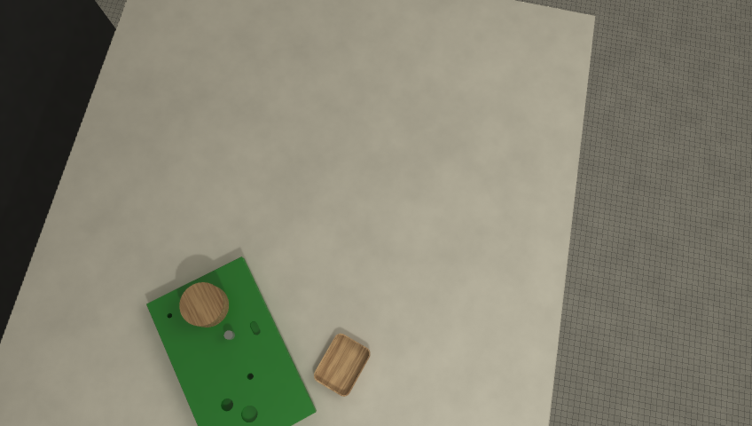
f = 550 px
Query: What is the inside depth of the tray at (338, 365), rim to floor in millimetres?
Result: 10
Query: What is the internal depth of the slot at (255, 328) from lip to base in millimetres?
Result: 5
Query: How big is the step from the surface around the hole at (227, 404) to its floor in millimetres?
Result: 11
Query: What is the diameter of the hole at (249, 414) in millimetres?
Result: 20
